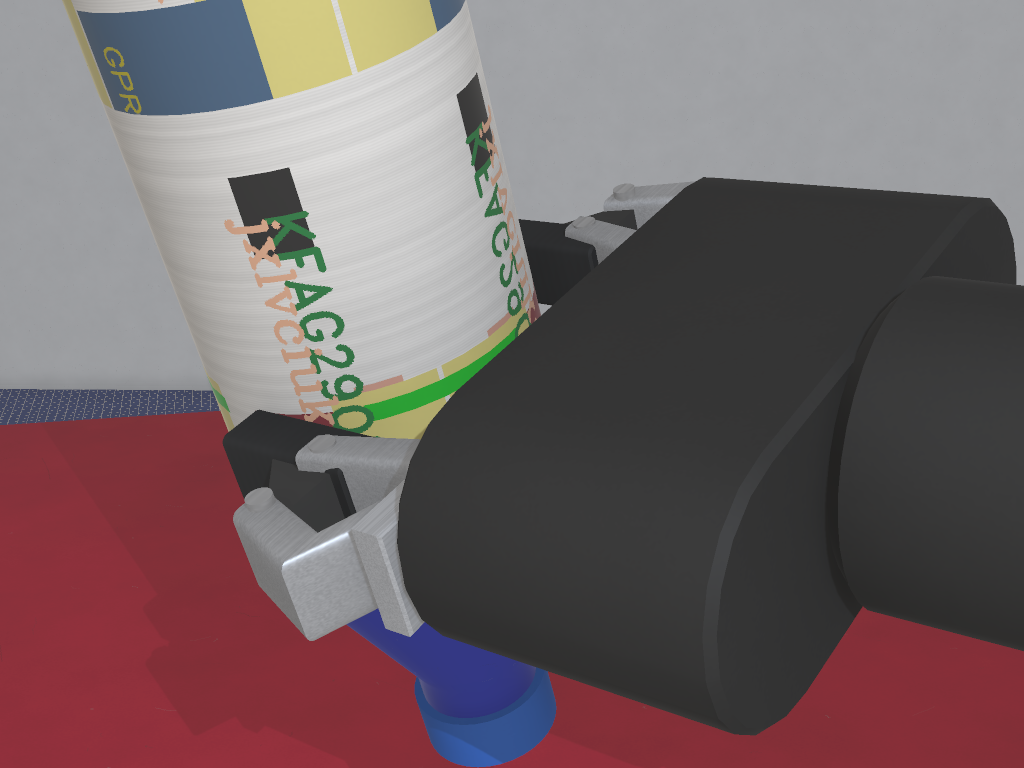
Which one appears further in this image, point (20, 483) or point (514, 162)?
point (514, 162)

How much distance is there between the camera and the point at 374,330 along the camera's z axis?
0.766 ft

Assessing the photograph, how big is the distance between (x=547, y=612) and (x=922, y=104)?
9.803 feet

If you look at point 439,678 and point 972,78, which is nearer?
point 439,678

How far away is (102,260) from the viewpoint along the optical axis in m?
3.108

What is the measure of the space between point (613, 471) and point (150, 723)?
1.205 feet

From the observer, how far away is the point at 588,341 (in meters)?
0.211

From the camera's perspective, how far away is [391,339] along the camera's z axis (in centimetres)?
23.5

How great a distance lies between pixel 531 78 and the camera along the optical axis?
9.749ft

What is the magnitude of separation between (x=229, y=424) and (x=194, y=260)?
39 millimetres

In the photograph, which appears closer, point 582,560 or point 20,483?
point 582,560

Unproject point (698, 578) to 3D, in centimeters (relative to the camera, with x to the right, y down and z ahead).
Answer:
(2.3, 2.4, 17.2)

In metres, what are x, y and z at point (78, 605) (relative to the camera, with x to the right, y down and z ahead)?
(-0.182, 0.093, 0.590)

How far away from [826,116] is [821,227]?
2.884 meters

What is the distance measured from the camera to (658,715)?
0.510m

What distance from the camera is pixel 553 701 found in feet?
1.040

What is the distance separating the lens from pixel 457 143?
231 mm
